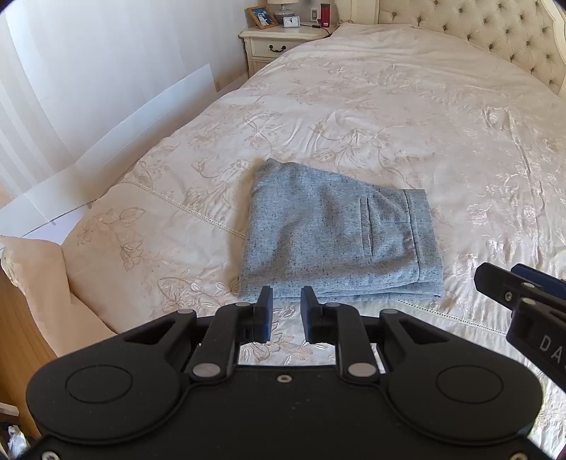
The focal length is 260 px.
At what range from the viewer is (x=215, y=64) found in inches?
53.64

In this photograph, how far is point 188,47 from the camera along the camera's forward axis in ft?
3.700

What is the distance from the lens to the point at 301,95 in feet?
2.162

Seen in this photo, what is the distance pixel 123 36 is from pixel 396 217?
1293 mm

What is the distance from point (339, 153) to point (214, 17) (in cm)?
139.3

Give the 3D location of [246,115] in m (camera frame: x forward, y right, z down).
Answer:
(0.601, -0.097, -0.282)

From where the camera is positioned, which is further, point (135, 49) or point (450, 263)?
point (135, 49)

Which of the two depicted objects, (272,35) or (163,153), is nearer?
(163,153)

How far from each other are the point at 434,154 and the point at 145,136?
4.125 feet

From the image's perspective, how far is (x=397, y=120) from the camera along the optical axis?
22.99 inches

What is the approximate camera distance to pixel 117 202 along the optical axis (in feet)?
1.492

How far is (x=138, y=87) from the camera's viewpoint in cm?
99.7

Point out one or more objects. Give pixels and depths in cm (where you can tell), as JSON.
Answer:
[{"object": "cream cushion", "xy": [38, 283]}, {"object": "cream bedspread", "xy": [407, 116], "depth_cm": 59.7}]

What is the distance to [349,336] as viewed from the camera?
0.251ft

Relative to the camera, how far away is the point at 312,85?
0.697 m

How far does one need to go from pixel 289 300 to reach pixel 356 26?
156.8cm

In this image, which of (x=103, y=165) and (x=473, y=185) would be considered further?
(x=103, y=165)

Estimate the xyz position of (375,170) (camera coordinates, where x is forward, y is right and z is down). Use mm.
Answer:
(485, 175, -117)
